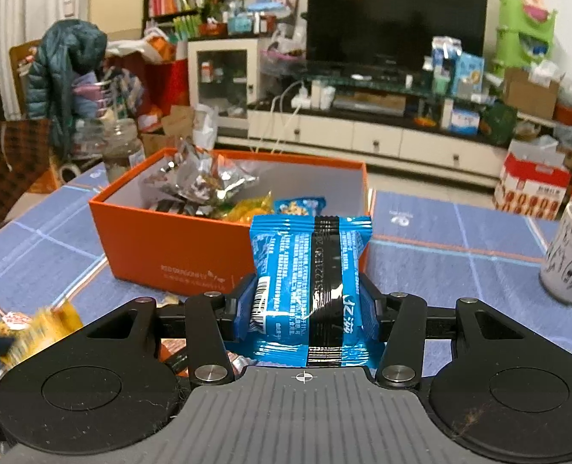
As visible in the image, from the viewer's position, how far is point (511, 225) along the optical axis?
1.476 ft

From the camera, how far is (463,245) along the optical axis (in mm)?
406

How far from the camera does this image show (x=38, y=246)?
391 millimetres

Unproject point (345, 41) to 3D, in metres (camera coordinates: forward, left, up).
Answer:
(1.528, -0.319, 1.058)

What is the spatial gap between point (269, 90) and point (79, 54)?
1.084 m

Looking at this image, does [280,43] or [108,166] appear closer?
[108,166]

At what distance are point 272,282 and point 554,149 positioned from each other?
1.666m

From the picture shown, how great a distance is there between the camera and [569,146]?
3.459 ft

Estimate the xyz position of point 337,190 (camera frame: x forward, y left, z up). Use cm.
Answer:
(40.5, -6.6, 5.4)

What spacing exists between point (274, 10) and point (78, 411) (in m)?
2.138

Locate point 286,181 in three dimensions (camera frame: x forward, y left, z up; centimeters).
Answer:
(41.6, -0.1, 6.6)

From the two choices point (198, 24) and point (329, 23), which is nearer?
point (329, 23)

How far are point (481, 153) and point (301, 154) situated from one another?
0.929 metres

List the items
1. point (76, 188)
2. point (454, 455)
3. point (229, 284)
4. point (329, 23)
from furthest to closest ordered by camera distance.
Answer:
point (329, 23) → point (76, 188) → point (229, 284) → point (454, 455)

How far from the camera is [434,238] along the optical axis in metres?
0.424

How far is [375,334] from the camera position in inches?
3.81

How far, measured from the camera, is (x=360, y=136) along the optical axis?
1.474 meters

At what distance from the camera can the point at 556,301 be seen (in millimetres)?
295

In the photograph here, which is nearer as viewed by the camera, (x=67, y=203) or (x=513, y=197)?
(x=67, y=203)

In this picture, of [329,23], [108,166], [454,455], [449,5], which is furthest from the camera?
[329,23]

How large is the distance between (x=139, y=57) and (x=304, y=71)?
928 millimetres

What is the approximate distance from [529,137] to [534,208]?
368mm

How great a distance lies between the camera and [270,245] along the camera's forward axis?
146 millimetres
